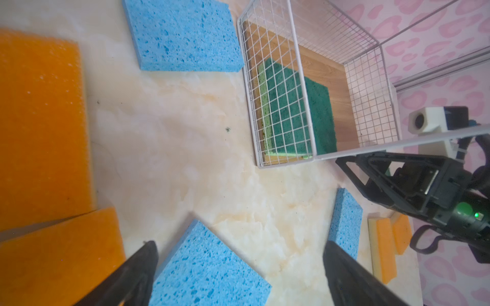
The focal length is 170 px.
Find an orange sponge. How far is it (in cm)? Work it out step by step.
Position in the image: (46, 190)
Edges: (47, 37), (47, 220)
Apparent span = 220 - 37 = 183 px
Real span ≈ 11.2 cm
Depth = focal length * real span / apparent span = 170 * 11.2 / 183 = 10.4 cm
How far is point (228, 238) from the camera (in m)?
0.190
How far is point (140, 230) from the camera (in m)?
0.145
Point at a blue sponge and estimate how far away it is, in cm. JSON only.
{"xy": [182, 32], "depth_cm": 17.7}
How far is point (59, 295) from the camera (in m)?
0.102
